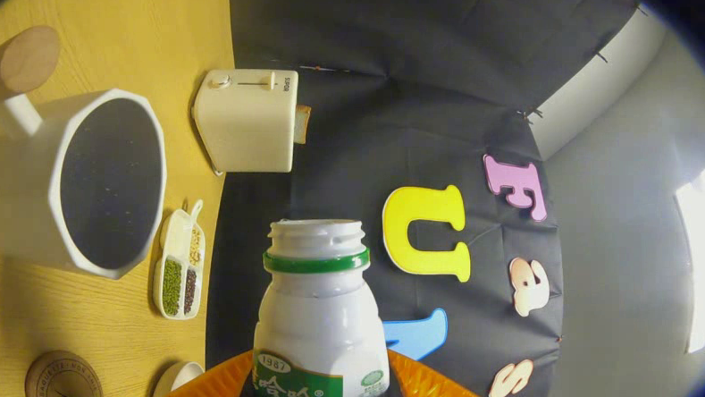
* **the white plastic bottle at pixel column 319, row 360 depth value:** 8 cm
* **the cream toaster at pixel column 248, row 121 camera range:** 52 cm
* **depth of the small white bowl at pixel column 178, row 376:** 29 cm
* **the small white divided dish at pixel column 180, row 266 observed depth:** 40 cm
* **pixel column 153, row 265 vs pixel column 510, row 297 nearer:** Pixel column 153, row 265
